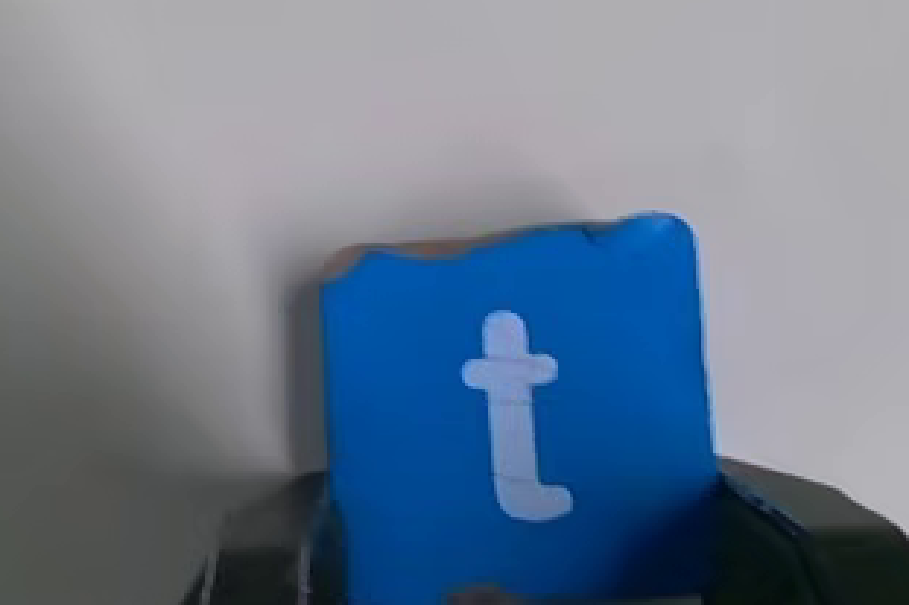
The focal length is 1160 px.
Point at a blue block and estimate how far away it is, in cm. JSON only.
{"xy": [518, 387], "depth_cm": 9.5}
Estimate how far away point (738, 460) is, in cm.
9.9
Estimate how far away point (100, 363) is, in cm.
10.8
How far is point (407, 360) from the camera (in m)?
0.10
